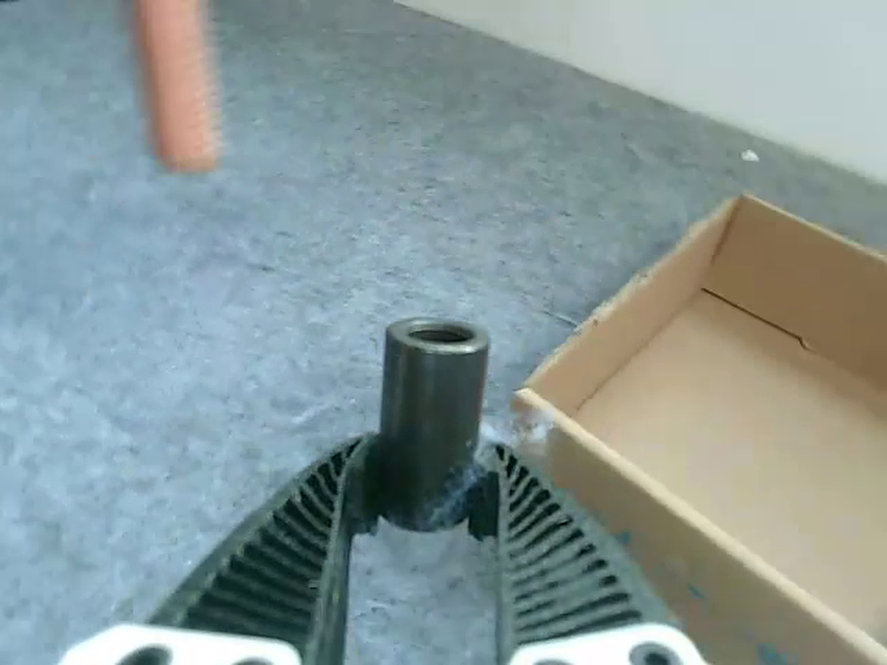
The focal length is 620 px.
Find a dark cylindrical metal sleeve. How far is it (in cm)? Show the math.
Position in the image: (435, 359)
Endpoints: (420, 529), (439, 320)
Size in the image = √((439 - 420)² + (529 - 320)²) = 210 px
True size ≈ 3.9 cm
Depth = focal length · true size / size in the image = 620 · 3.9 / 210 = 11.5 cm
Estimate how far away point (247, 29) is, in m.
0.489
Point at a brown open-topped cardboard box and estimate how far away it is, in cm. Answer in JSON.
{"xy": [715, 401], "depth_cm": 24.3}
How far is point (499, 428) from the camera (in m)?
0.233
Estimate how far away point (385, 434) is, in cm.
11.5
